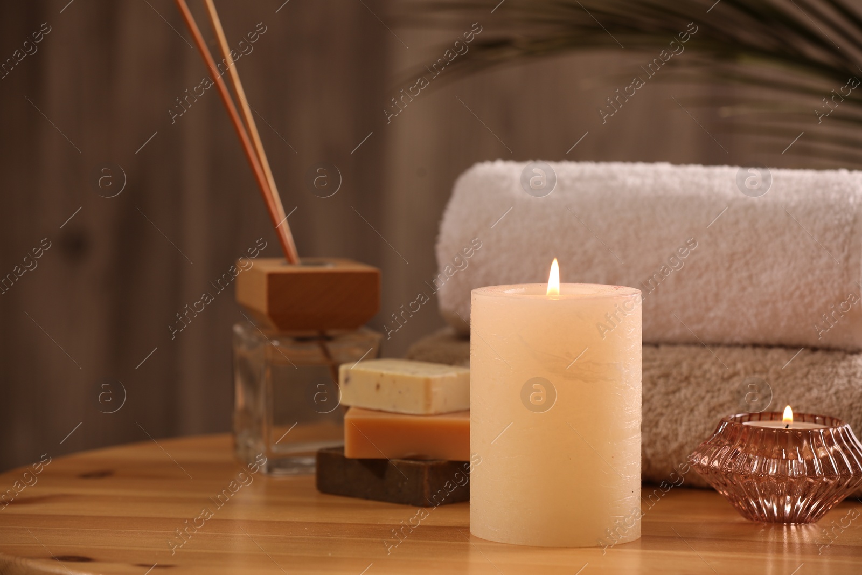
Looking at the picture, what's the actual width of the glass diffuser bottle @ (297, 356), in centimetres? 7.0 centimetres
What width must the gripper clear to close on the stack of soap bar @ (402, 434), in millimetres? Somewhere near 71 millimetres.
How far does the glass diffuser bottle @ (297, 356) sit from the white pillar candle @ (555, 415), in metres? Approximately 0.179 metres.
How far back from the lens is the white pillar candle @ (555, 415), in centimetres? About 55.6 centimetres from the camera.
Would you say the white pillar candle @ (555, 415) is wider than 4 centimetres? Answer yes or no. Yes
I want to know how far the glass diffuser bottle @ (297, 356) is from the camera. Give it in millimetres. 693 millimetres from the camera.
